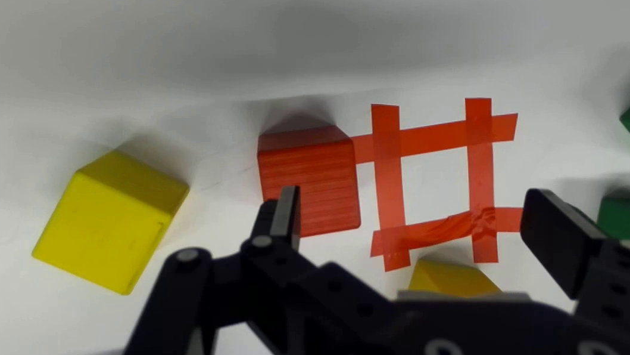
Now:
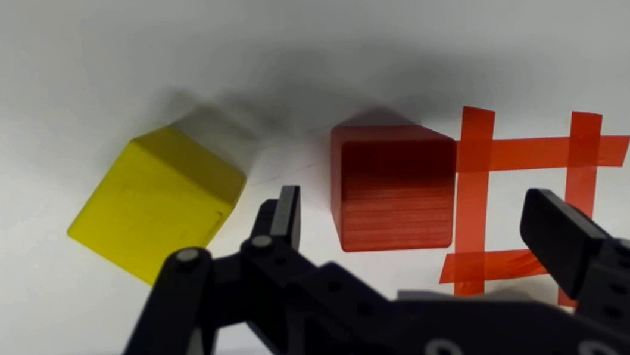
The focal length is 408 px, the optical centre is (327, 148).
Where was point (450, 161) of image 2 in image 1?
[349, 157]
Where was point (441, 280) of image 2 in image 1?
[372, 254]
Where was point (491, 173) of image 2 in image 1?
[402, 158]
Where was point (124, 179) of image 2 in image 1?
[73, 204]
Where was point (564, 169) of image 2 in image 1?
[464, 148]
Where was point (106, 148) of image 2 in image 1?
[59, 176]
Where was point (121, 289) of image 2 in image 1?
[90, 296]
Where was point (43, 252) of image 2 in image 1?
[14, 274]
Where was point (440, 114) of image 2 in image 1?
[352, 113]
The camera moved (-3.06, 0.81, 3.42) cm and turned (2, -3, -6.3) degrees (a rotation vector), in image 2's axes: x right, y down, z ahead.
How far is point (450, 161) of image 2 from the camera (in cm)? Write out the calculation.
In image 1: (349, 157)
Lens distortion: small
With the camera's turn undone = (349, 157) rotated by (-2, 3, 6.3) degrees = (369, 175)
Shift in x = 369 − 450 = -81 px
Pixels from centre = 369 − 327 = 42 px
Depth = (focal length × move right − pixels from centre × move ahead) / shift = (408 × (-3.06) − 42 × 3.42) / (-81) = (-1248.48 − 143.64) / (-81) = -1392.12 / (-81) = 17.2 cm
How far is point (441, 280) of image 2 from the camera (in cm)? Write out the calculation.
In image 1: (372, 254)
Lens distortion: small
With the camera's turn undone = (372, 254) rotated by (-2, 3, 6.3) degrees = (381, 276)
Shift in x = 381 − 441 = -60 px
Pixels from centre = 381 − 327 = 54 px
Depth = (focal length × move right − pixels from centre × move ahead) / shift = (408 × (-3.06) − 54 × 3.42) / (-60) = (-1248.48 − 184.68) / (-60) = -1433.16 / (-60) = 23.9 cm
